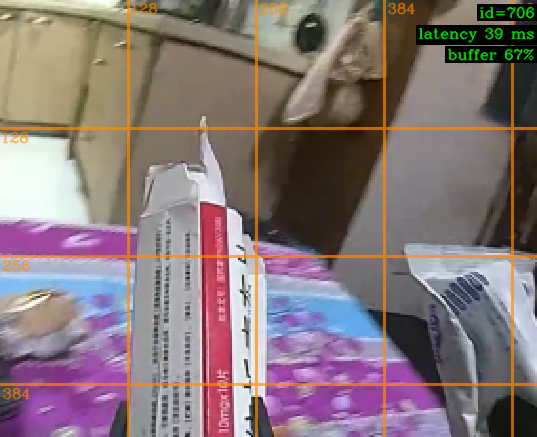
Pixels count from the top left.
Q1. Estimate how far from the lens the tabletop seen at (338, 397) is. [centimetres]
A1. 39.7

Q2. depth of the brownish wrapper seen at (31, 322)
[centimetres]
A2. 28.6

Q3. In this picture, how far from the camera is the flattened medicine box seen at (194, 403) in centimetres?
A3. 9.0

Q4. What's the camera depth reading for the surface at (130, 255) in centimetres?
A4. 49.3

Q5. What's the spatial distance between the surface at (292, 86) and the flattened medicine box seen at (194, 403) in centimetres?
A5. 130.4

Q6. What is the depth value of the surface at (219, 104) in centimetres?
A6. 125.6

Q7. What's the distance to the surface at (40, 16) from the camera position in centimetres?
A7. 211.8

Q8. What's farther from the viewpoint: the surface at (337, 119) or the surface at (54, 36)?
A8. surface at (54, 36)

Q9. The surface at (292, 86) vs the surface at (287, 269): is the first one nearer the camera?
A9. no

